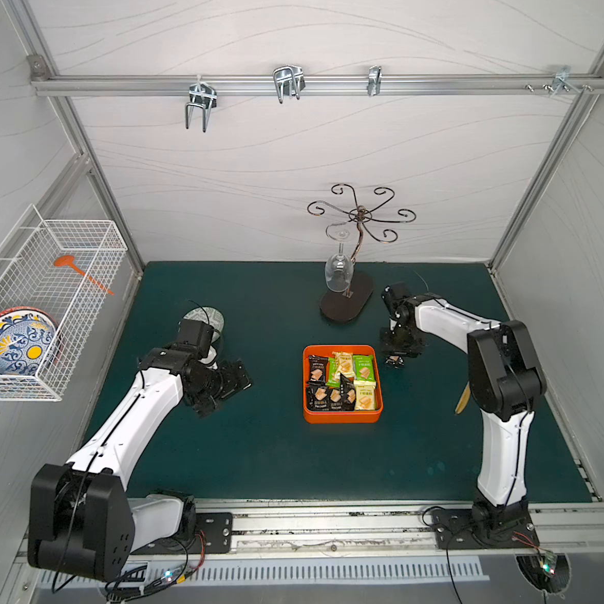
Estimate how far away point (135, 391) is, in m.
0.529
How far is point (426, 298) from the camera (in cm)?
77.7
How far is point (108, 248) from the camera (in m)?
0.746
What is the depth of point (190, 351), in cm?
66.3
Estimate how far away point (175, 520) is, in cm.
62.4
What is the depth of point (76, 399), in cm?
93.0
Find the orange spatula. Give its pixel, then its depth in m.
(67, 261), 0.792 m
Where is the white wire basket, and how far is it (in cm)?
(40, 301), 73.4 cm
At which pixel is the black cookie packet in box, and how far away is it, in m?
(318, 395), 0.907 m
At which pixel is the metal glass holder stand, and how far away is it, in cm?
(362, 284), 111.2 cm
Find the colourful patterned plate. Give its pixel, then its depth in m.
(35, 347), 0.635 m
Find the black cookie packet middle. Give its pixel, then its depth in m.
(347, 384), 0.921 m
